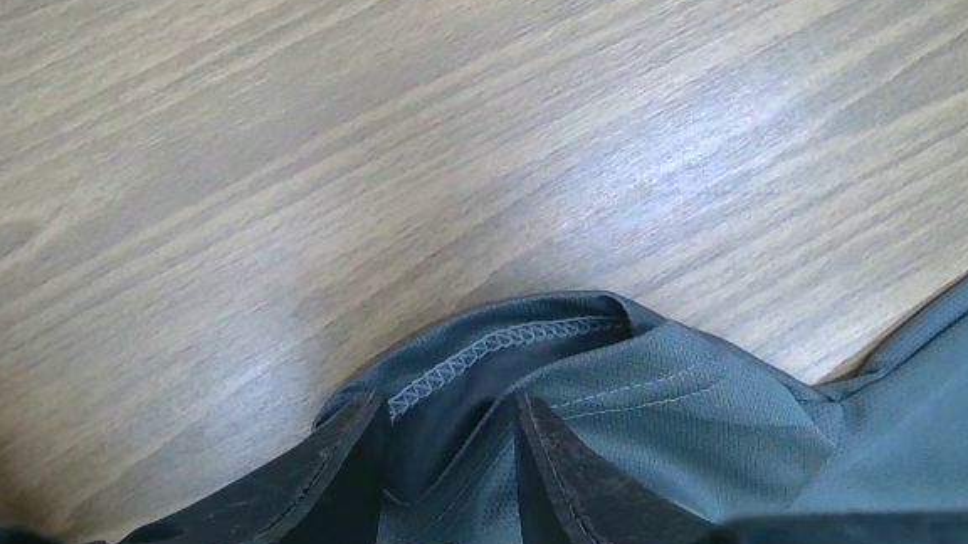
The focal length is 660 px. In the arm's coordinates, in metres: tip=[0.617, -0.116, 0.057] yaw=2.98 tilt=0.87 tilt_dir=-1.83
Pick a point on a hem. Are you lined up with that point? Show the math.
Hem: pixel (471, 361)
Going straight down, the gripper lands at: (444, 396)
Gap right in the picture ≈ 0.007 m
Gap up in the picture ≈ 0.008 m
Picture right, in the arm's axes = (cos(yaw), sin(yaw)) = (cos(2.98), sin(2.98)) = (-0.987, 0.161)
Picture up, in the arm's axes = (-sin(yaw), cos(yaw)) = (-0.161, -0.987)
Move = gap right * picture right + gap up * picture up = 0.007 * (-0.987, 0.161) + 0.008 * (-0.161, -0.987) = (-0.008, -0.007) m
Target = tip + move = (0.617, -0.116) + (-0.008, -0.007) = (0.609, -0.123) m
Length of the move = sqrt((-0.008)^2 + (-0.007)^2) = 0.011 m
Lined up (within 0.02 m)? 0.011 < 0.02, so yes
